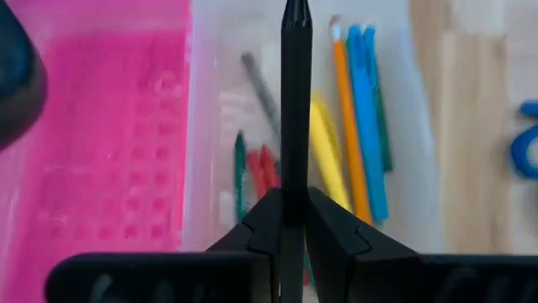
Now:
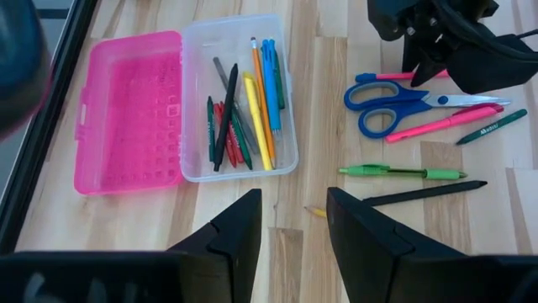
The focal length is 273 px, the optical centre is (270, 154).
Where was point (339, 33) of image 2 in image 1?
[489, 26]
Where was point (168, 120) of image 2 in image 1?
[153, 171]
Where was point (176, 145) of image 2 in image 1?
[170, 229]
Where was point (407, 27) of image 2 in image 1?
out of view
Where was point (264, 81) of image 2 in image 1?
[352, 111]
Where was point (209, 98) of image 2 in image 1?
[239, 136]
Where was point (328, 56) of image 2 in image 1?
[469, 72]
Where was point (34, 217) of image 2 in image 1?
out of view
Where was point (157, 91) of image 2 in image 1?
[134, 107]
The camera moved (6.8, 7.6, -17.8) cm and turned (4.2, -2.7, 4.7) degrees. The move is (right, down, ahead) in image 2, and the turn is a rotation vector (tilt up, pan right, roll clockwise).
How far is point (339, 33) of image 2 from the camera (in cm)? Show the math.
In image 1: (489, 26)
Lens distortion: small
Corrected for the turn = (489, 26) rotated by (-4.2, 2.7, -4.7) degrees = (492, 27)
Disparity in x = 492 - 339 = 153 px
Pixels from centre = 492 - 270 = 222 px
Depth = (focal length * move right - pixels from centre * move ahead) / disparity = (273 * 6.8 - 222 * (-17.8)) / 153 = (1856.4 - (-3951.6)) / 153 = 5808 / 153 = 38.0 cm
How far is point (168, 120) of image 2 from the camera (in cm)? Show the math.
In image 1: (153, 171)
Lens distortion: small
Corrected for the turn = (153, 171) rotated by (-4.2, 2.7, -4.7) degrees = (170, 200)
Disparity in y = 200 - 120 = 80 px
Pixels from centre = 200 - 154 = 46 px
Depth = (focal length * move down - pixels from centre * move ahead) / disparity = (273 * 7.6 - 46 * (-17.8)) / 80 = (2074.8 - (-818.8)) / 80 = 2893.6 / 80 = 36.2 cm
